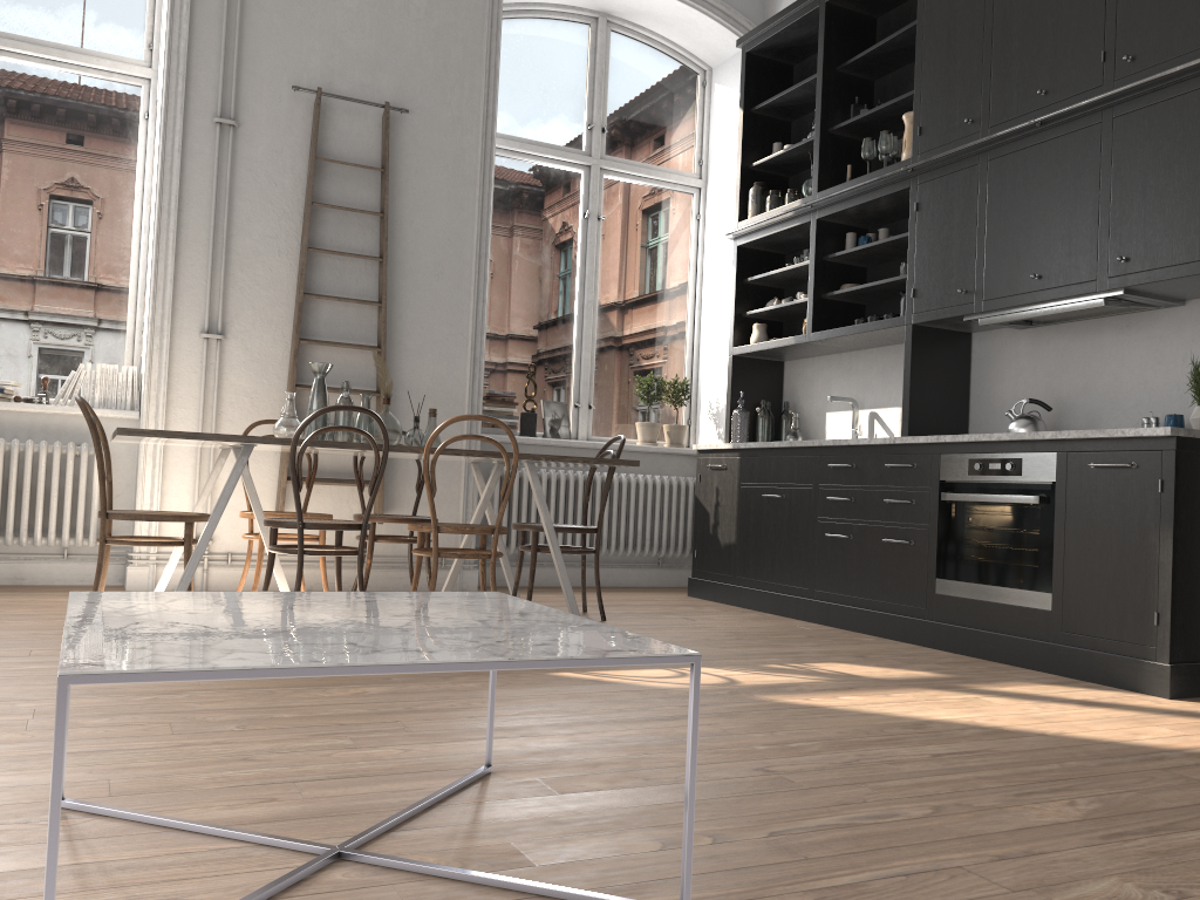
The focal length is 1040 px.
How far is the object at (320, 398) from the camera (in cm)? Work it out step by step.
Edges: (320, 362), (317, 429)
Physical size ≈ 31.5 cm
Size in pixels = √((320 - 317)² + (429 - 362)²) = 67 px
Distance from the camera = focal length · physical size / size in pixels = 1040 · 31.5 / 67 = 489.0 cm
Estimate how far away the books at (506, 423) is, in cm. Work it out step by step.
Edges: (481, 425), (518, 423)
Physical size ≈ 23.2 cm
Size in pixels = √((518 - 481)² + (425 - 423)²) = 37 px
Distance from the camera = focal length · physical size / size in pixels = 1040 · 23.2 / 37 = 652.1 cm
